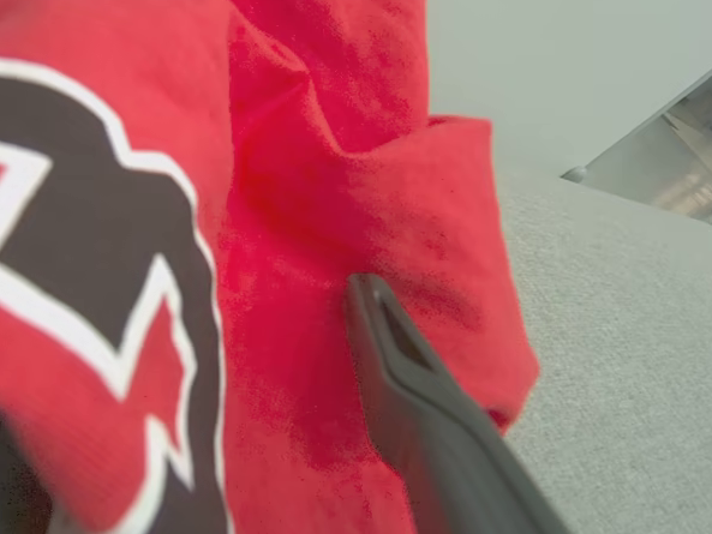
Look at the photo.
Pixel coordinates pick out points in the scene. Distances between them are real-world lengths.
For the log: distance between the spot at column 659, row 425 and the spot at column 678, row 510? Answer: 0.041m
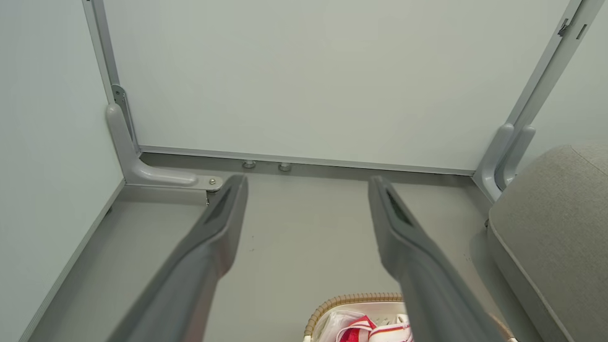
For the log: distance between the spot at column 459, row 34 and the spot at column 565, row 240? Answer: 0.476m
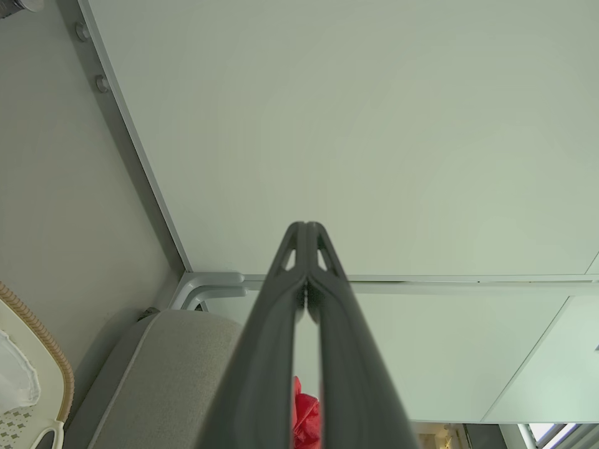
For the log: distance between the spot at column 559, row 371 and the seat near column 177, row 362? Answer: 1.271m
